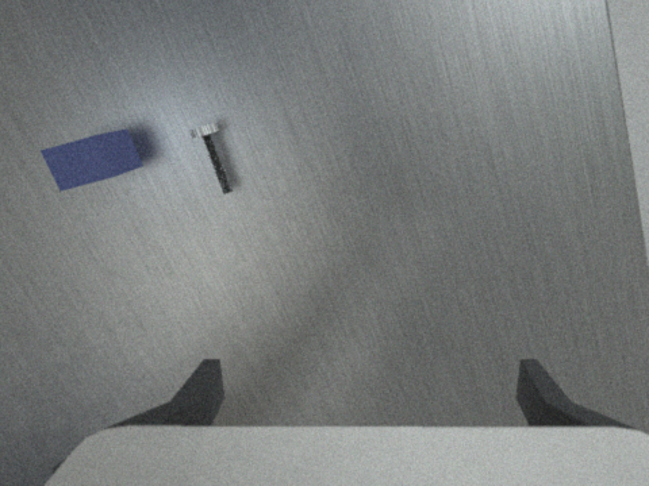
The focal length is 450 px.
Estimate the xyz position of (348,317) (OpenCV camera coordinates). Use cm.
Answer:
(1.6, 4.8, 28.3)

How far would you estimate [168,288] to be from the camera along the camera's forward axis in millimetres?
292

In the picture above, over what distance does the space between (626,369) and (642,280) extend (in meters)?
0.063

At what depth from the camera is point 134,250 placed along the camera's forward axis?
0.286 meters

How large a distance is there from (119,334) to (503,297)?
0.250m

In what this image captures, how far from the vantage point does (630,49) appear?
794 millimetres

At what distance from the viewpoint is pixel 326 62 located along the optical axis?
23.2 cm

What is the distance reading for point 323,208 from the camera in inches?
10.23

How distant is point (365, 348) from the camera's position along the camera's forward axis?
0.289m

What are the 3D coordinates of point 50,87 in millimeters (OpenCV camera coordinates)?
(-148, -85, 257)

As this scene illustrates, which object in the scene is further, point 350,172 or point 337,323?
point 337,323

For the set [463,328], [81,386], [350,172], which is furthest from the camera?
[81,386]

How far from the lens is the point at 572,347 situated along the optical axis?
26.9 cm

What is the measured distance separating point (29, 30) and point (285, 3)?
0.448 feet

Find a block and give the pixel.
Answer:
[92,159]

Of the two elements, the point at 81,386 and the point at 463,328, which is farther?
the point at 81,386

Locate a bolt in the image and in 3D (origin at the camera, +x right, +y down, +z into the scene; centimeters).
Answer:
(212,154), at (-5.9, -4.8, 24.8)

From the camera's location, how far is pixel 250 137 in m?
0.251

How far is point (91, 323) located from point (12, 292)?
52mm
